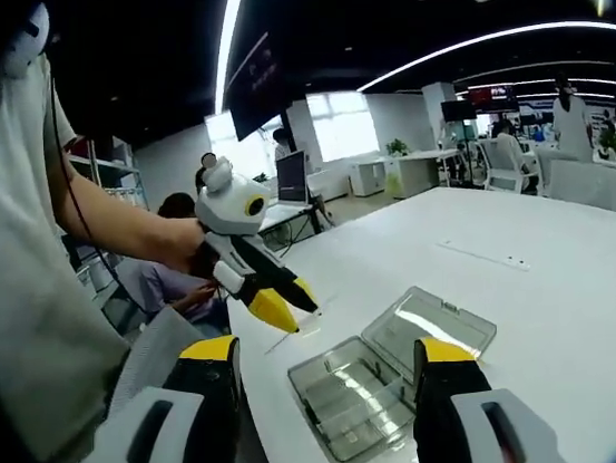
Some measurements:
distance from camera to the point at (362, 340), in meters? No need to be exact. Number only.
0.30
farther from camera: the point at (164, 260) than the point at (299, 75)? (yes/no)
no
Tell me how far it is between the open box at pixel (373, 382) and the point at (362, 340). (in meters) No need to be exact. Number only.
0.06
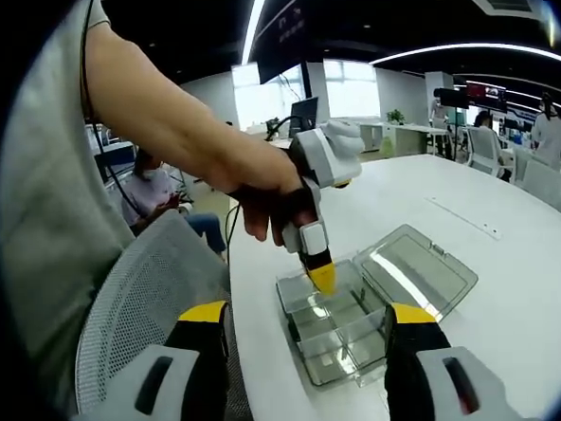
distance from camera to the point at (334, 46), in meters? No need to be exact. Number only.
3.02
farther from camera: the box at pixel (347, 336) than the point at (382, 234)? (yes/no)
no
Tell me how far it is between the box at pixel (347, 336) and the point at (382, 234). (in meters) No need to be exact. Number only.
0.27
